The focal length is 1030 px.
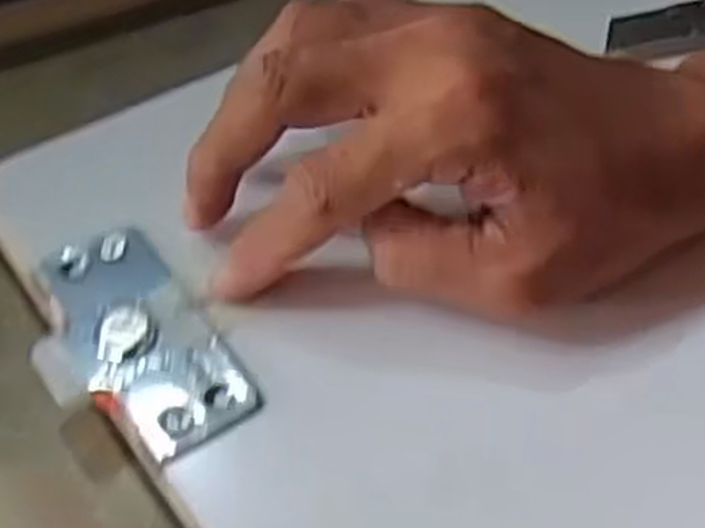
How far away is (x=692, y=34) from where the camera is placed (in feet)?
1.223

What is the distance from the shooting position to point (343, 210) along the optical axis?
0.896 ft

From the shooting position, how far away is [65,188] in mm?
334

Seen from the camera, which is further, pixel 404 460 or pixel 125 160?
pixel 125 160

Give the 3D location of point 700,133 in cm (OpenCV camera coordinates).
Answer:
(9.9, -3.7, 28.7)

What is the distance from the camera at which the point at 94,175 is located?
0.337 m

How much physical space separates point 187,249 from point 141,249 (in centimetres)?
1.4

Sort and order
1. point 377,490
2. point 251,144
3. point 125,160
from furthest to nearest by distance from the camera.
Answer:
point 125,160 → point 251,144 → point 377,490

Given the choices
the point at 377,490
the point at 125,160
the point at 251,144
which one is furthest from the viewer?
the point at 125,160

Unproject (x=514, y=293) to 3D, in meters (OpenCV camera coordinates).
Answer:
(0.043, 0.008, 0.272)

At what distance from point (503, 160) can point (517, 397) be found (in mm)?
65

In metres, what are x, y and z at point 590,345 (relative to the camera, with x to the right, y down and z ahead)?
(0.068, 0.023, 0.290)

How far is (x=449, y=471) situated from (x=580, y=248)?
69 mm

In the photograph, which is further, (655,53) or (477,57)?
(655,53)

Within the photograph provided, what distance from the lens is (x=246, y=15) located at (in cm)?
42.5

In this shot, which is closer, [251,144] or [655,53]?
[251,144]

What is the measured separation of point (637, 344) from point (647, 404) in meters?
0.019

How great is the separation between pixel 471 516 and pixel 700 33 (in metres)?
0.212

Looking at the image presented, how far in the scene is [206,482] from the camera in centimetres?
26.0

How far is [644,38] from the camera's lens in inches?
14.73

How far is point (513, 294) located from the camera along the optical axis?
0.893 feet

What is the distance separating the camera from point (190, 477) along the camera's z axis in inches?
10.33
